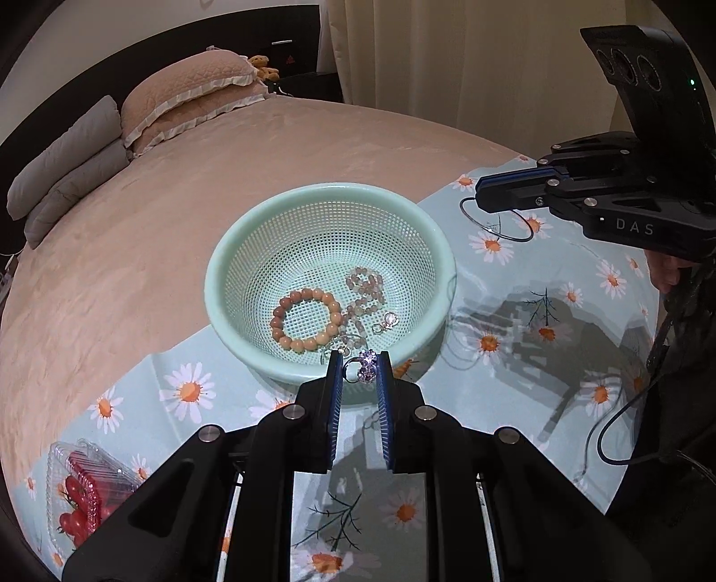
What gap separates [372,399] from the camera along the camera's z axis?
220 millimetres

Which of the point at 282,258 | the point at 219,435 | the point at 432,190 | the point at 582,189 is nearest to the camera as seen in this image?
the point at 219,435

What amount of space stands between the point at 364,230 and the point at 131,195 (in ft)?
2.149

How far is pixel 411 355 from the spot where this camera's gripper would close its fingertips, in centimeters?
5.4

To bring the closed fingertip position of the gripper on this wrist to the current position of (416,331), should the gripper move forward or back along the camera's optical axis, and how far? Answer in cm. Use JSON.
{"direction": "forward", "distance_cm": 4.7}

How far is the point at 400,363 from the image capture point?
0.554 feet

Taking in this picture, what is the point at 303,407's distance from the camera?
8.0 cm

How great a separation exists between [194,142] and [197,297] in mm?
736

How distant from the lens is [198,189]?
45.8 cm

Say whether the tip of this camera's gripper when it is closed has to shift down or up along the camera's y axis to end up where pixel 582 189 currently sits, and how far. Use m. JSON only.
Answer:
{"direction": "up", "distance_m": 0.085}

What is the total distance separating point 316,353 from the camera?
0.248 metres

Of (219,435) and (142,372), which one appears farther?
(142,372)

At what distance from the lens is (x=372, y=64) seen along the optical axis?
1.100 meters

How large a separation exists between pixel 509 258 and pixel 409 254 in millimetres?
144

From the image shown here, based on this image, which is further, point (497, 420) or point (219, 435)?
point (497, 420)

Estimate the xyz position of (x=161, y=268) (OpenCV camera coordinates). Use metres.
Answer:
(-0.278, -0.033, 0.319)

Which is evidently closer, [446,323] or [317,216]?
[446,323]

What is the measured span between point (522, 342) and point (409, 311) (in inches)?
5.00

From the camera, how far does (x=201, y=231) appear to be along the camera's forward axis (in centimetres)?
36.4

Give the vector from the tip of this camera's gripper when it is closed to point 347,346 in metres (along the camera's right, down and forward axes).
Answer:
(-0.009, 0.015, 0.119)

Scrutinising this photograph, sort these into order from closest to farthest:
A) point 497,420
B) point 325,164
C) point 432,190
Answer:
point 497,420 < point 432,190 < point 325,164

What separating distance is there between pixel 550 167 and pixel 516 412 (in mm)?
201

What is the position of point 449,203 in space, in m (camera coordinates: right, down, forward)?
(0.134, -0.129, 0.375)

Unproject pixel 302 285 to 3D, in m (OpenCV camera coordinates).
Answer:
(-0.060, -0.006, 0.293)

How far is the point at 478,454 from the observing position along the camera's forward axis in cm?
6.4

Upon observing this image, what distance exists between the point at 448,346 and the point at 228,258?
22.0cm

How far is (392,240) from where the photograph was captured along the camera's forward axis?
290 millimetres
